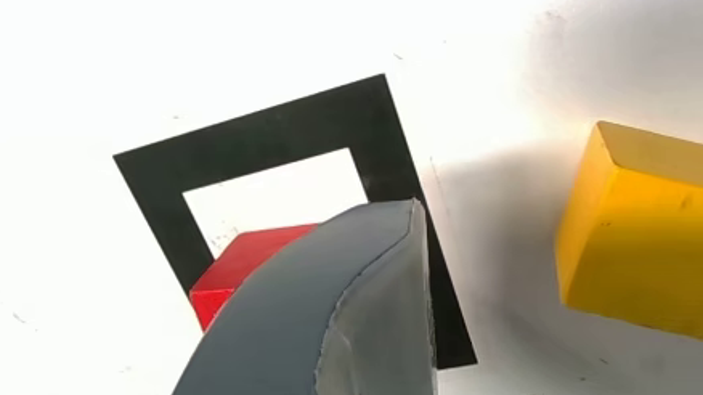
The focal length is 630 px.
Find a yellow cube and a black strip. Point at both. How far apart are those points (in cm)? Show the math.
Yellow cube: at (668, 217), depth: about 14.9 cm
Black strip: at (353, 116), depth: about 19.0 cm
Difference across the image: about 8.6 cm
Depth difference = 19.0 - 14.9 = 4.1 cm
Total distance = sqrt(difference across the image^2 + depth difference^2) = sqrt(8.6^2 + 4.1^2) = 9.5 cm
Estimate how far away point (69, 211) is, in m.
0.221
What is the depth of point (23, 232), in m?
0.228
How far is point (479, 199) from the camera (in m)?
0.197
